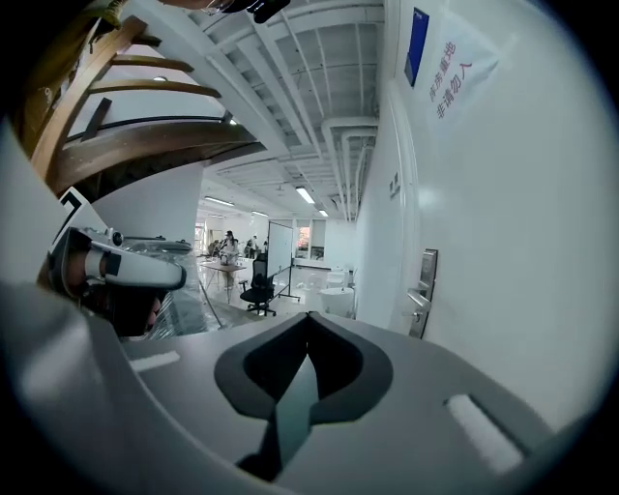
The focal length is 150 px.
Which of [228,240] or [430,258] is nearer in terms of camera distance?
[430,258]

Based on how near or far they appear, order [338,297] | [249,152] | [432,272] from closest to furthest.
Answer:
[432,272], [249,152], [338,297]

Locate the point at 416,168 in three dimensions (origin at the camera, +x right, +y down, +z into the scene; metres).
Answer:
(0.408, -0.289, 0.448)

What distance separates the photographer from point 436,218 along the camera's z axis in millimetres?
332

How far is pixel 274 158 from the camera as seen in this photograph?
202.6cm

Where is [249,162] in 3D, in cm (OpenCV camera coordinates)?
(-99.4, -135.4, 214.7)

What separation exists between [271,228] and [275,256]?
0.506 metres

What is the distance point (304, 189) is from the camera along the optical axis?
10.276 ft

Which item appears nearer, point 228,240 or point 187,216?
point 187,216

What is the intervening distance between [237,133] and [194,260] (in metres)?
1.347

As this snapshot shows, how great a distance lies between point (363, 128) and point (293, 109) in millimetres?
701

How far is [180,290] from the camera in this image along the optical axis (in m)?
0.824

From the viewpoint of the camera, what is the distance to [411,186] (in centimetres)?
49.1

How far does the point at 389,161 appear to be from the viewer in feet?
2.705

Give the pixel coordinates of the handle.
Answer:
[421,300]

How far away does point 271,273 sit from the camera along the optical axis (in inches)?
93.39

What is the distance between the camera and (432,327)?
0.293 metres

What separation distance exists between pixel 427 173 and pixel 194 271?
4.832 feet
